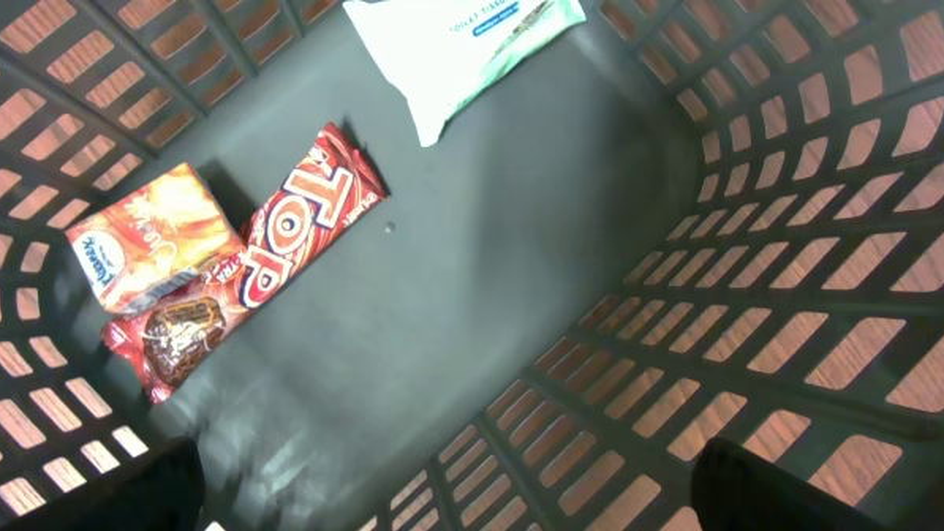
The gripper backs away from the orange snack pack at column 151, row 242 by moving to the right.
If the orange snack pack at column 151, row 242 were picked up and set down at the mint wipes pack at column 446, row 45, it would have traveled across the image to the right.
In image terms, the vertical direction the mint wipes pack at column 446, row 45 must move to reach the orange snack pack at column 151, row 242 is down.
